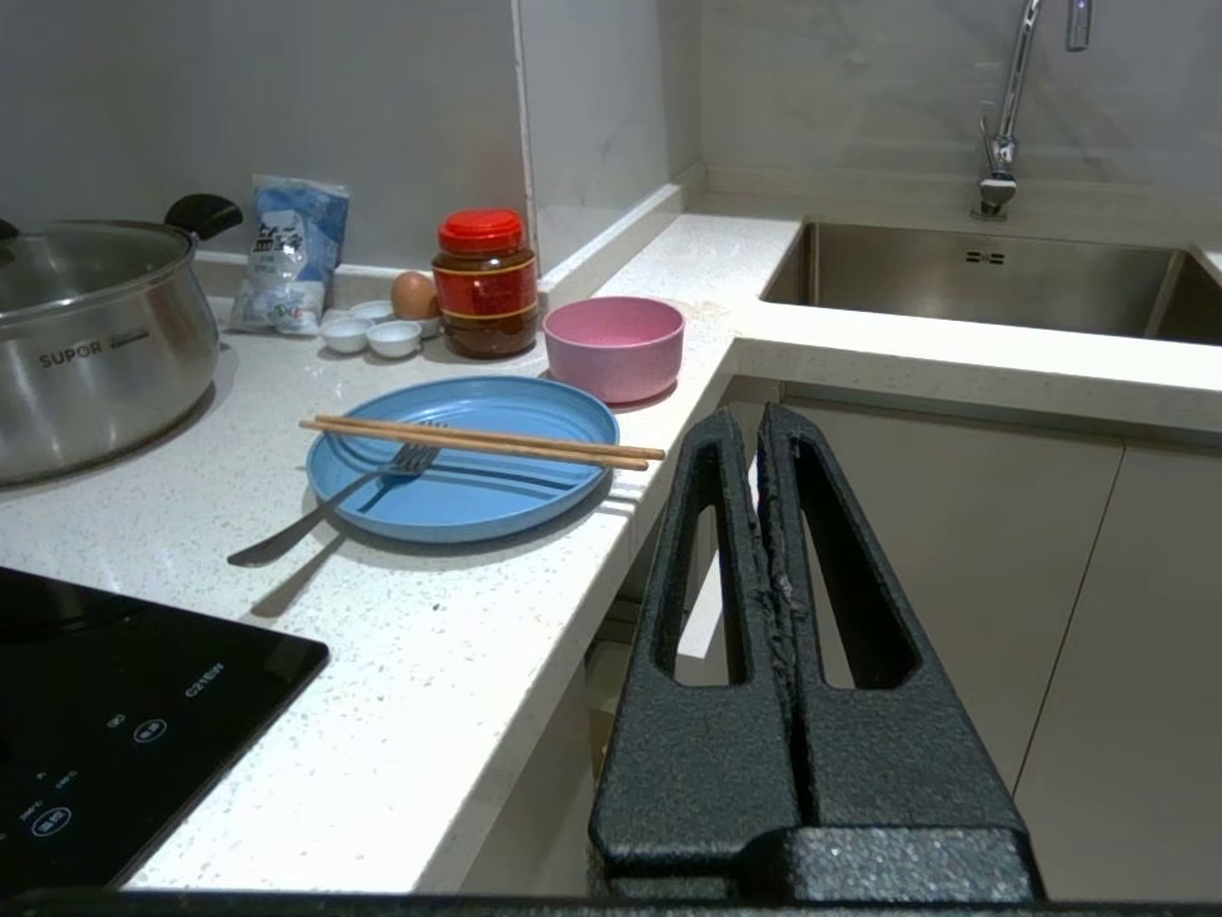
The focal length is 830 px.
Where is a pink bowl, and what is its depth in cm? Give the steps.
Location: (621, 364)
Opposite edges: (547, 350), (681, 350)
Size in the image = 681 - 547 = 134 px
Physical size ≈ 10.3 cm
Depth = focal length * physical size / size in the image = 830 * 10.3 / 134 = 63.8 cm
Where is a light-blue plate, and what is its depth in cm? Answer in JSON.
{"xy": [480, 498], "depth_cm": 53.1}
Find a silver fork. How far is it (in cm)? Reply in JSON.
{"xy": [411, 460], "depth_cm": 56.0}
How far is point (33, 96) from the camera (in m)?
0.712
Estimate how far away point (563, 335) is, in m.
0.691
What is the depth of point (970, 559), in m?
0.848
